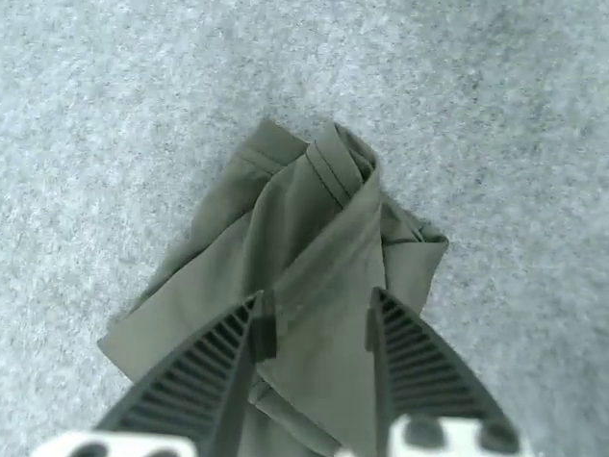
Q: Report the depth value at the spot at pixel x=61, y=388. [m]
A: 0.255 m, roughly.
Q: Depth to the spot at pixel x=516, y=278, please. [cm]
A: About 22.8 cm from the camera.
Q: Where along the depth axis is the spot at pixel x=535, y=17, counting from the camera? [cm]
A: 24.8 cm.
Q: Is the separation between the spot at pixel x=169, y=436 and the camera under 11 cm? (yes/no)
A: yes
